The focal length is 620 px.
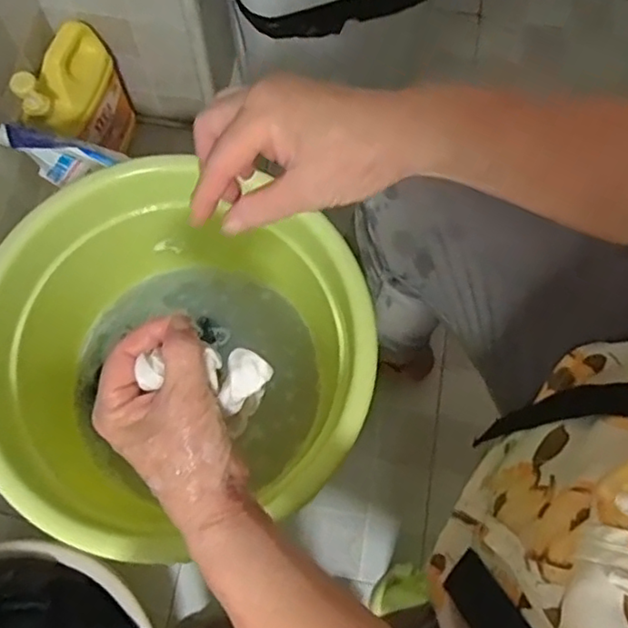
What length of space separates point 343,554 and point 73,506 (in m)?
0.378

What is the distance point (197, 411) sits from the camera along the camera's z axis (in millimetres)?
344

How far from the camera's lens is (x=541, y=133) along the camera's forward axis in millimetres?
311

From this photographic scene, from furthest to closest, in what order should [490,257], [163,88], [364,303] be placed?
[163,88] → [364,303] → [490,257]

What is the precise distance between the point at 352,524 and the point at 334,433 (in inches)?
11.40

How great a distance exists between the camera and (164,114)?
962 millimetres

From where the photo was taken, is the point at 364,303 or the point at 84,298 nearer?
the point at 364,303

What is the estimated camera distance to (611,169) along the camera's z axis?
0.318 metres

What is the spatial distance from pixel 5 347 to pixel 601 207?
484 millimetres

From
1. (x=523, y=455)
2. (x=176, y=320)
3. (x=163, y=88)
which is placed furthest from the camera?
(x=163, y=88)

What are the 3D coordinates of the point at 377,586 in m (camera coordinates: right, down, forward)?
(0.078, 0.334, 0.776)

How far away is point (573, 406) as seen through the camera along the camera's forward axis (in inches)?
15.72

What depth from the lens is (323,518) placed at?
0.786m

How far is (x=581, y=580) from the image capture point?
283 millimetres

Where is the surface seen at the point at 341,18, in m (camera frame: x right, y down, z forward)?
(0.031, -0.333, 0.695)

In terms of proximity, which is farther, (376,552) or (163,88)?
(163,88)

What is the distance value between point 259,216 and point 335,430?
0.261 metres

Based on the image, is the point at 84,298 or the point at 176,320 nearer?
the point at 176,320

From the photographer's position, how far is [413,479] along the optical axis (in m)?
0.789

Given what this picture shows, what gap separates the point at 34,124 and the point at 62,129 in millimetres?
33

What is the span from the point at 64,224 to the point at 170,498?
339mm

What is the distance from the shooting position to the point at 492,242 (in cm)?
46.2

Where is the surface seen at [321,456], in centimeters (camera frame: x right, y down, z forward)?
(0.6, 12.1, 53.3)
